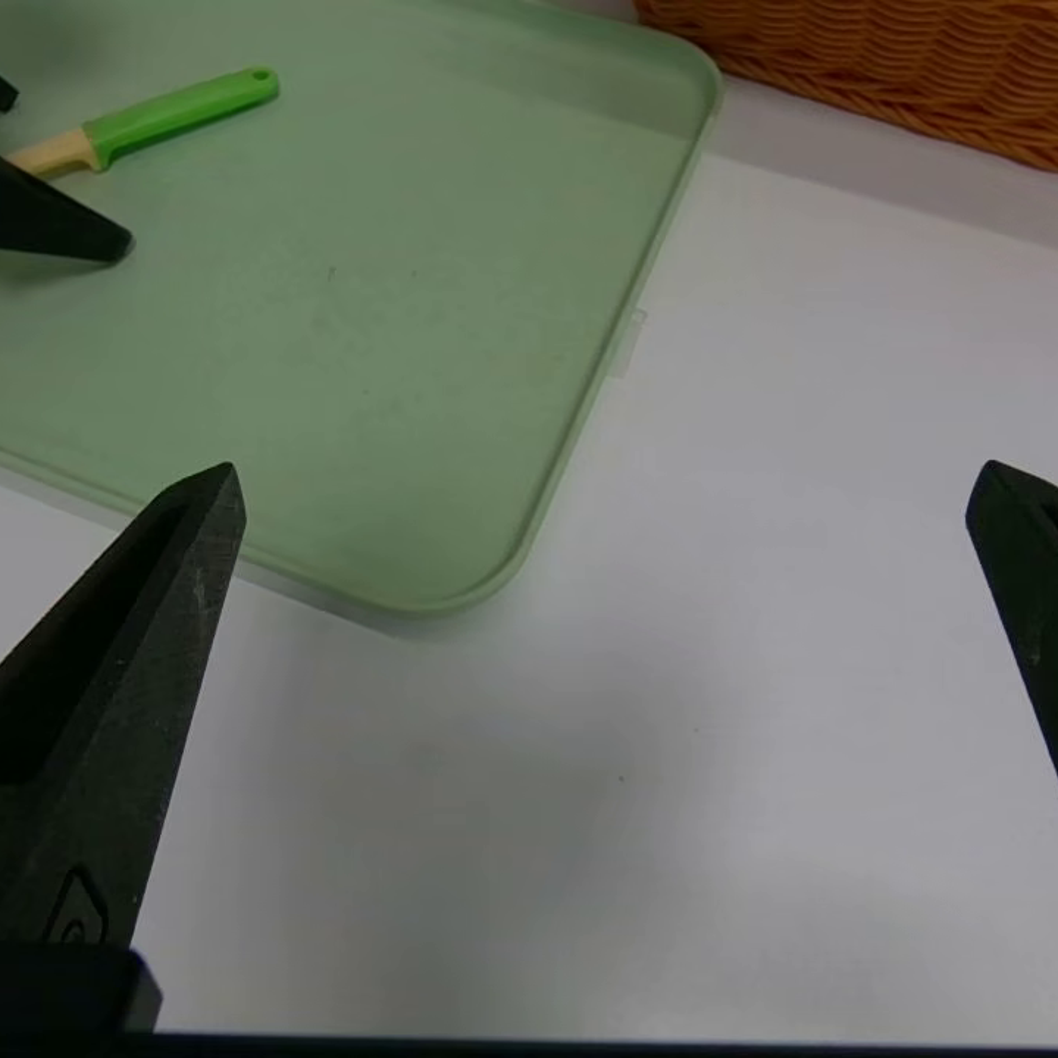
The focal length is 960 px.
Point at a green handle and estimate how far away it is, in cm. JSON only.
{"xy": [137, 127], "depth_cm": 35.8}
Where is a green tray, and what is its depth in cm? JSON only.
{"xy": [346, 332], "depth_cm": 33.0}
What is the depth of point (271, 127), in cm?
37.3
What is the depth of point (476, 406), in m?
0.317
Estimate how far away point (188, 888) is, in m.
0.254
